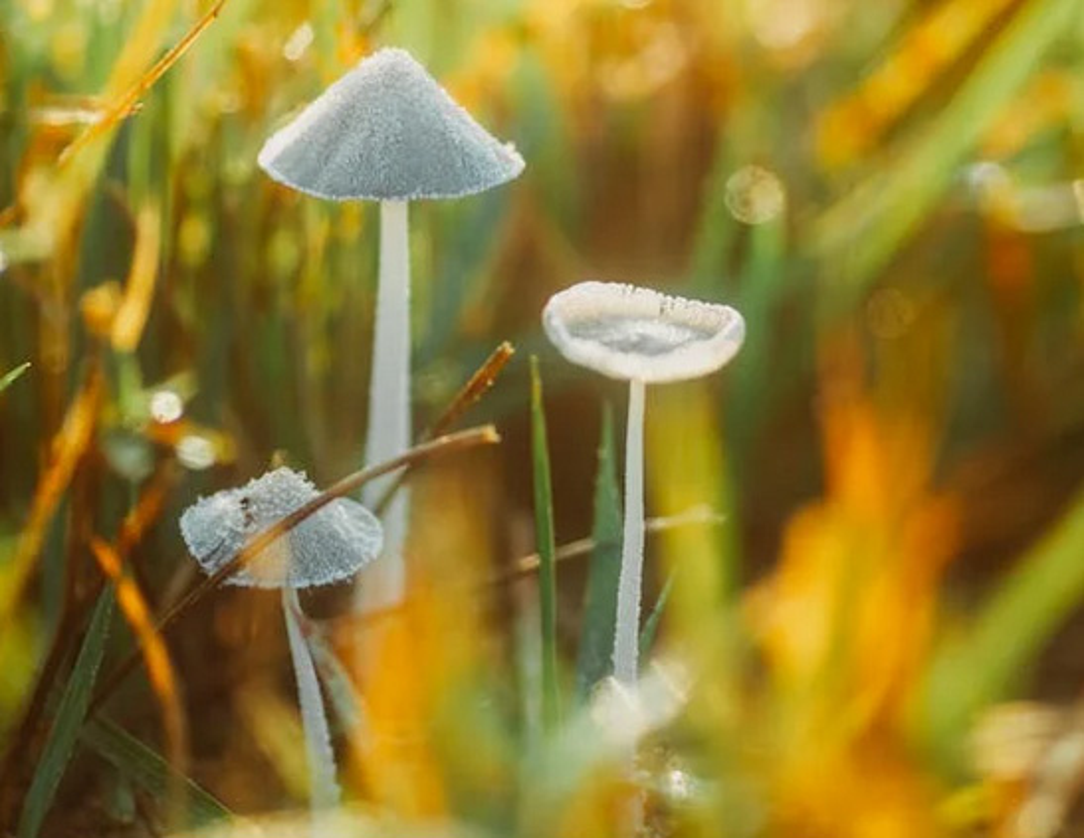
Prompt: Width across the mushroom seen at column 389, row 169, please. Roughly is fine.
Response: Roughly 2 cm

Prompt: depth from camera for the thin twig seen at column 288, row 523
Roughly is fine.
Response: Roughly 19 cm

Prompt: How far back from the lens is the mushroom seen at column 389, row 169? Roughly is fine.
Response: Roughly 21 cm

